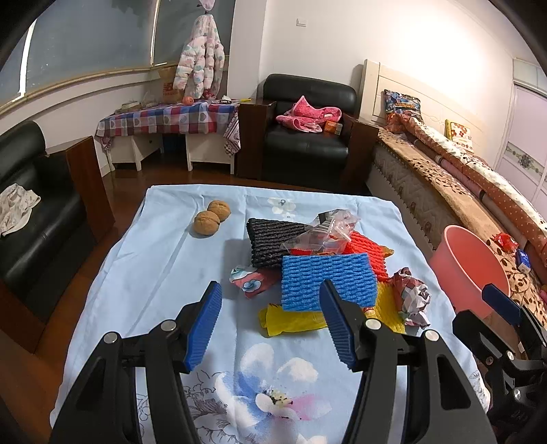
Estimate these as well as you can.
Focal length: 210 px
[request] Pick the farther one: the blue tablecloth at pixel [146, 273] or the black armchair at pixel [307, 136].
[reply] the black armchair
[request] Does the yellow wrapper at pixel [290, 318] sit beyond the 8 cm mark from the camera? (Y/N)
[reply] Y
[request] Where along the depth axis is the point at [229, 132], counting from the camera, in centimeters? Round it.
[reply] ~125 cm
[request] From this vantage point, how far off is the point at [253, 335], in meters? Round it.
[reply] ~0.20 m
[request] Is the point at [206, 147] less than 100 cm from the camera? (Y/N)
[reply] N
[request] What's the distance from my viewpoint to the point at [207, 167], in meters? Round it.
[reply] ~1.60 m
